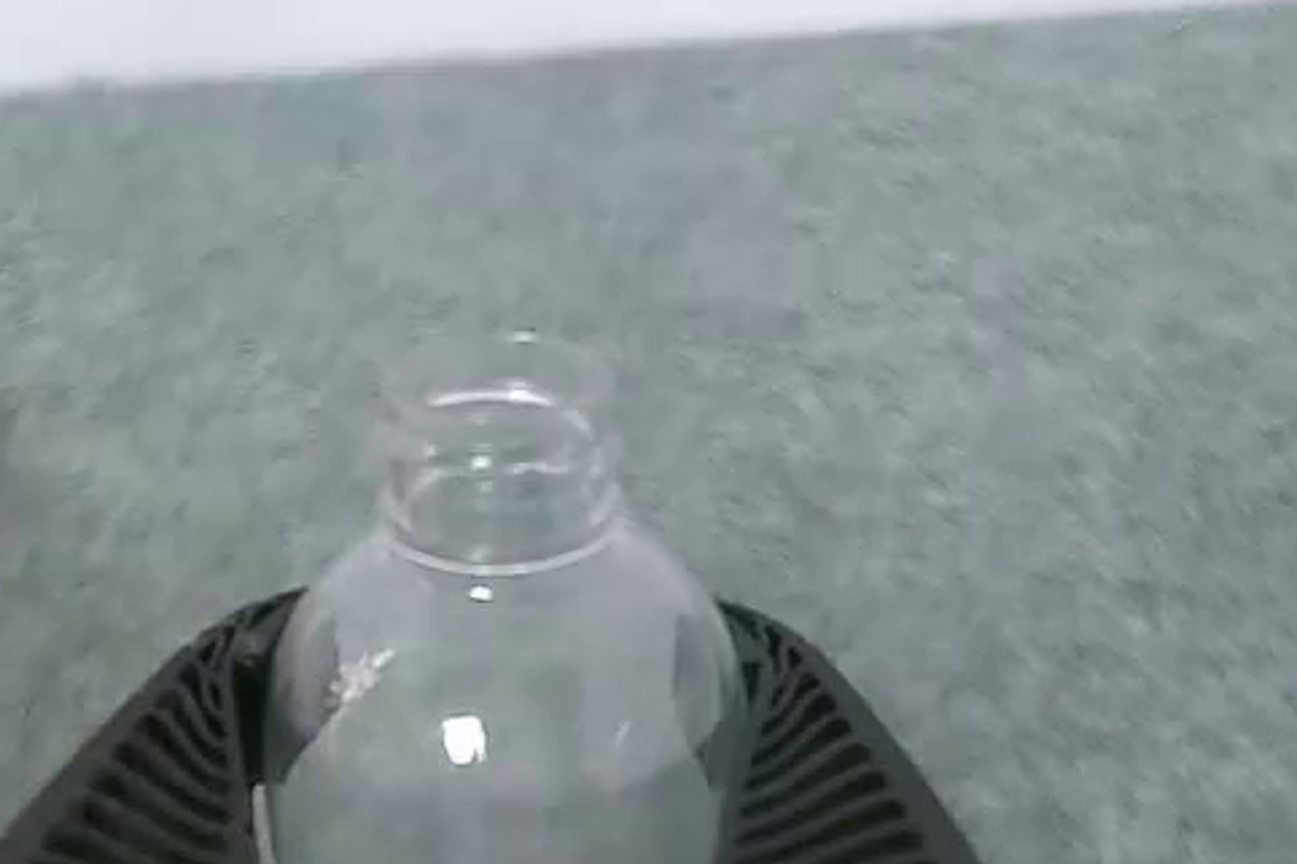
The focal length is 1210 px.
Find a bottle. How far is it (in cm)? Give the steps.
Position in the image: (509, 706)
Opposite edges: (273, 678), (738, 678)
Size in pixels = 738 − 273 = 465 px
Physical size ≈ 4.3 cm
Depth = focal length × physical size ÷ size in pixels = 1210 × 4.3 ÷ 465 = 11.2 cm
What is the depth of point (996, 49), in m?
0.44
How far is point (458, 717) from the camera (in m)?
0.11
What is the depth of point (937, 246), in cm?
36.6
